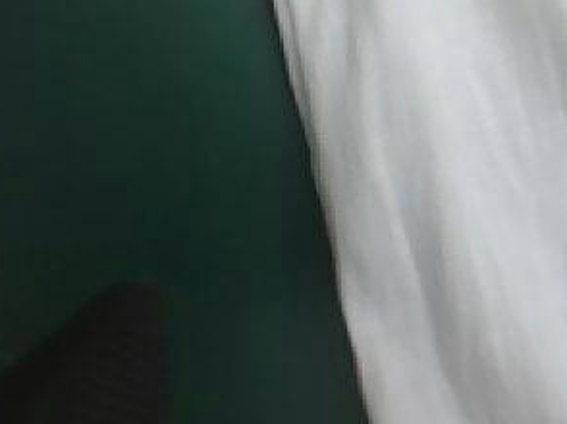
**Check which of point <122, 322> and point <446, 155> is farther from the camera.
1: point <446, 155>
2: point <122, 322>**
1

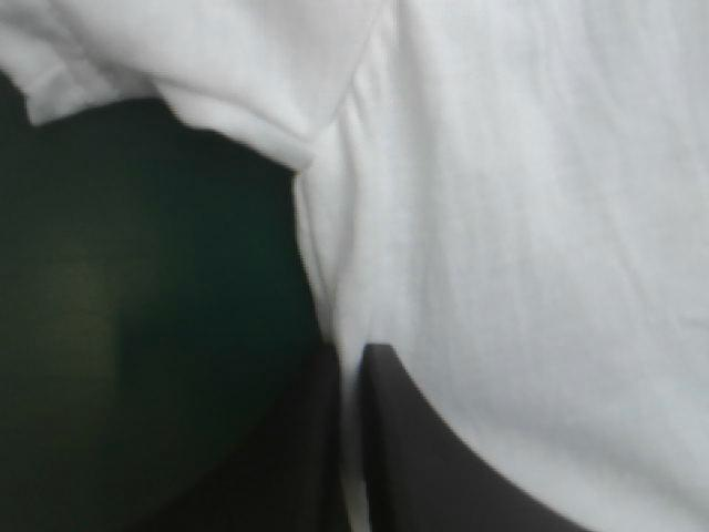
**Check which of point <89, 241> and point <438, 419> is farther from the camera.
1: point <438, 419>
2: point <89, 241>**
2

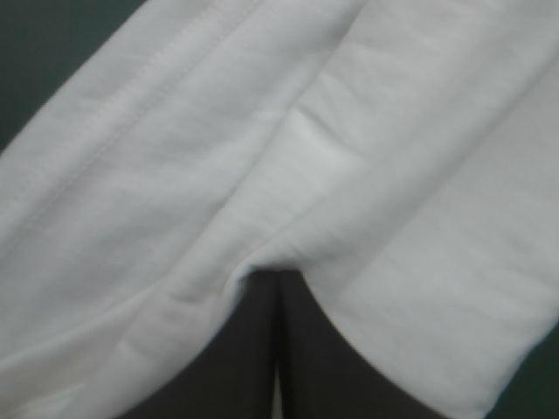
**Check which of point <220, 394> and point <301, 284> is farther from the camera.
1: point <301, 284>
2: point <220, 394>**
1

